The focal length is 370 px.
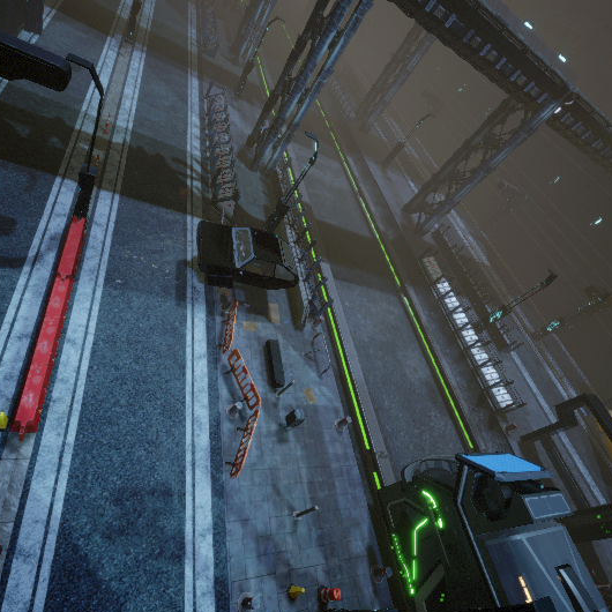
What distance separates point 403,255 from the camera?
2649 centimetres

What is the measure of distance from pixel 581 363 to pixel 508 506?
2591cm

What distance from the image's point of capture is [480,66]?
1938 centimetres

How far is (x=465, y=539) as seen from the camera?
10.0 metres

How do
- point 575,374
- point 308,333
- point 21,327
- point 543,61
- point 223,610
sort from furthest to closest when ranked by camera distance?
point 575,374 → point 543,61 → point 308,333 → point 21,327 → point 223,610

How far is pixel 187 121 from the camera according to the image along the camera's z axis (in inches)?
807

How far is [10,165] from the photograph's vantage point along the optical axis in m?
12.4

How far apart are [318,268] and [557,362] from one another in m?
20.2

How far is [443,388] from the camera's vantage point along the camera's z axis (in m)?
20.4

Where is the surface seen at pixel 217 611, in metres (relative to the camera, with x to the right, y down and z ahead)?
(-2.07, 7.04, 8.85)

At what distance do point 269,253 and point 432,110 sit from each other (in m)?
42.5

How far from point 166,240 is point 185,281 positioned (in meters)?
2.06

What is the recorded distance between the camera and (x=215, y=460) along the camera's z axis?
1073 centimetres

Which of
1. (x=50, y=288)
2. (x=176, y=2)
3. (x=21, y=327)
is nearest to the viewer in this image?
(x=21, y=327)

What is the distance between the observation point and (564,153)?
33205 millimetres

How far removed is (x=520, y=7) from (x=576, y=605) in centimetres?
7383

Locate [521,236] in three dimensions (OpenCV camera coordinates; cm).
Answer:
(1992, -660, 3525)

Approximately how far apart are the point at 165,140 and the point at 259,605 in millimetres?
19173

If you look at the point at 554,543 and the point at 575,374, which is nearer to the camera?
the point at 554,543

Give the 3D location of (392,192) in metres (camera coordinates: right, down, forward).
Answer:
(7.23, -9.72, 31.31)

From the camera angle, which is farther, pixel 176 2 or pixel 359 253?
pixel 176 2

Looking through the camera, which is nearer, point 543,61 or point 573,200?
point 543,61

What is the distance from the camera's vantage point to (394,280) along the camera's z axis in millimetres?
24470
